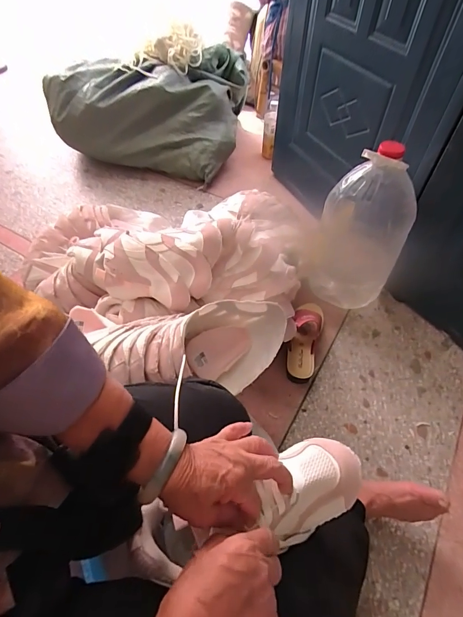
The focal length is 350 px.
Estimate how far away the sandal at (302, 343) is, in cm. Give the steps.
Endpoints: (311, 303), (296, 383)
True size ≈ 19.8 cm
Apparent size = √((311 - 296)² + (383 - 303)²) = 81 px
Distance from the camera = focal length · true size / apparent size = 350 · 19.8 / 81 = 85.6 cm
